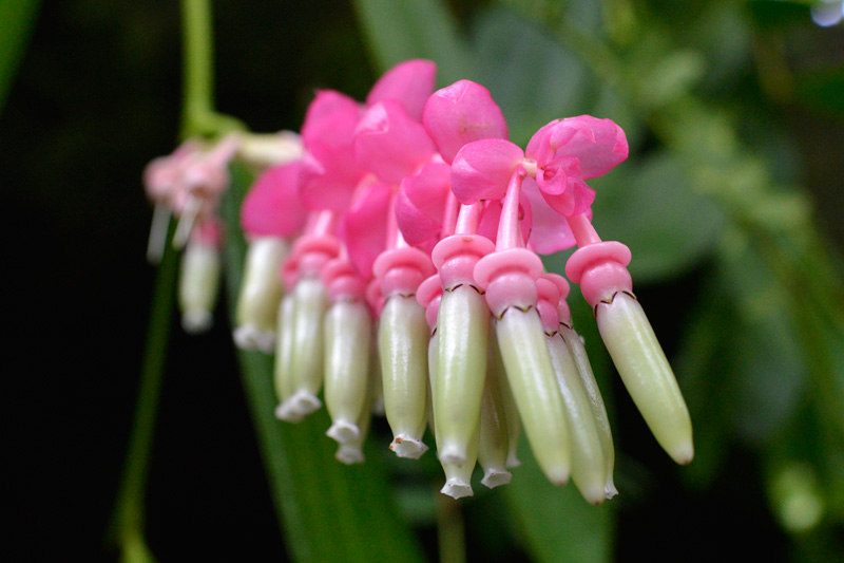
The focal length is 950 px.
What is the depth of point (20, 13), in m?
0.15
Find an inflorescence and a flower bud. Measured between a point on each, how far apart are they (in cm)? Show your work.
Inflorescence: at (427, 280), depth ≈ 12.1 cm
Flower bud: at (459, 371), depth ≈ 11.0 cm
Offset across the image ≈ 1.1 cm
Depth offset = 12.1 - 11.0 = 1.1 cm
Total distance = √(offset across the image² + depth offset²) = √(1.1² + 1.1²) = 1.6 cm
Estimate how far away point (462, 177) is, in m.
0.12
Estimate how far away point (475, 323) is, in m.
0.11
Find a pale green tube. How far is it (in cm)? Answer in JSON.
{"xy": [536, 390], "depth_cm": 10.7}
